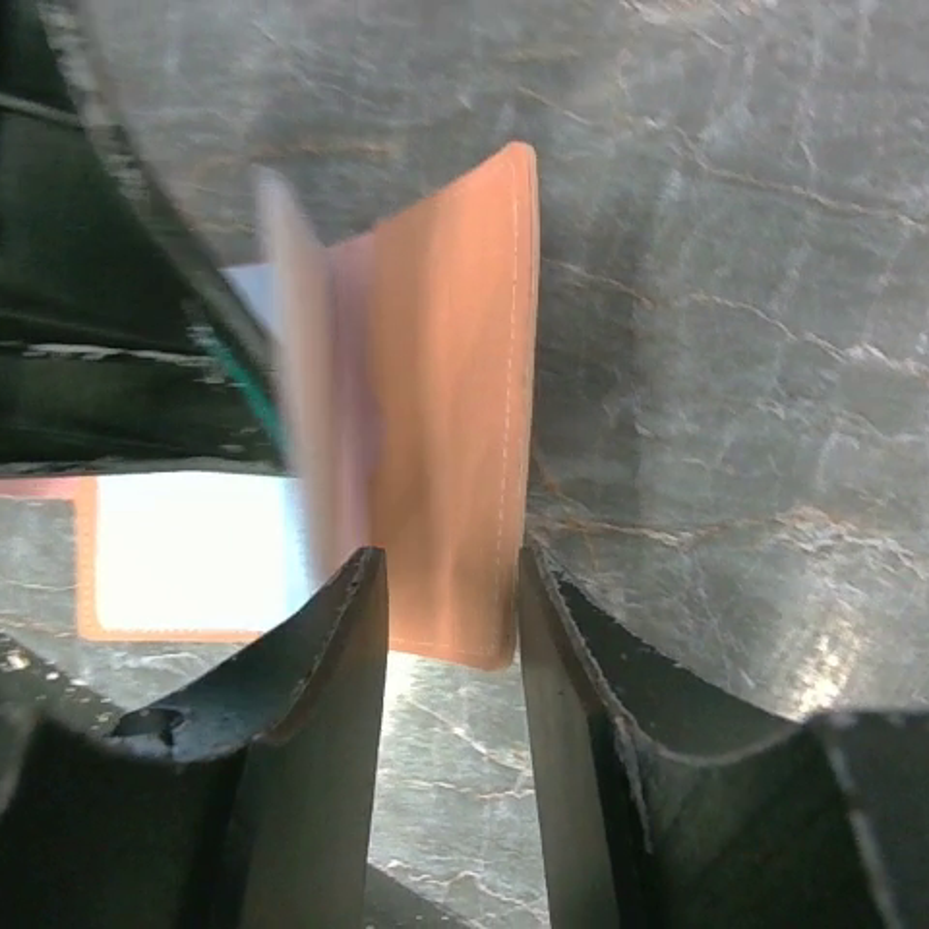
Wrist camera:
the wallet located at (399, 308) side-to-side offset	0.5 inches to the left.
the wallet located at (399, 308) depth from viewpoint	7.4 inches.
